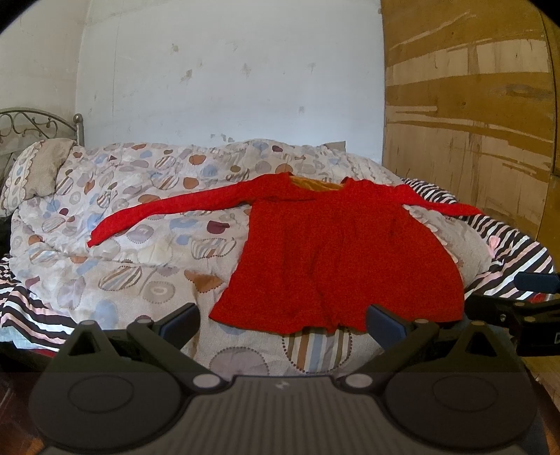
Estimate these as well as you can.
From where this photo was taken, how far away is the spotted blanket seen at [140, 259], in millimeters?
401 mm
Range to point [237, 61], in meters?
1.380 m
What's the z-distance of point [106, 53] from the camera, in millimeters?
1182 mm
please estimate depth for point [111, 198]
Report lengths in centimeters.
58.7 cm
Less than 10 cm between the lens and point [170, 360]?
yep
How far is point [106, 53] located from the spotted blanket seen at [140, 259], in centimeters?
194.8 cm
